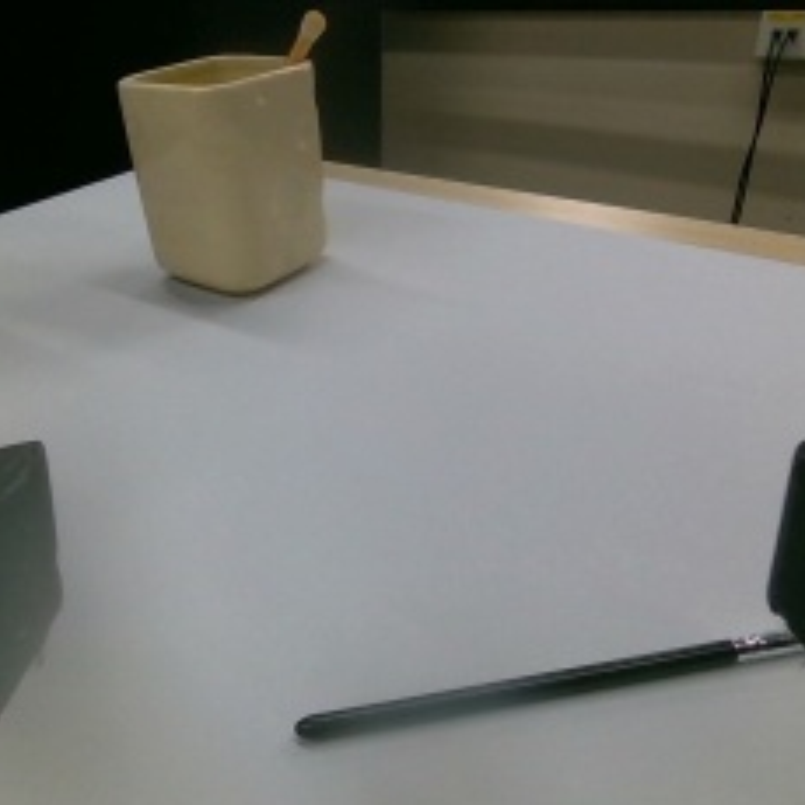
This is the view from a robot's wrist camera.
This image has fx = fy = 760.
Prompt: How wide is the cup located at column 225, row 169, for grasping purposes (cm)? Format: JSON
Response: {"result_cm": 10.1}

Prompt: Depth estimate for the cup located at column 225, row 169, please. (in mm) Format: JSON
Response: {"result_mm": 376}

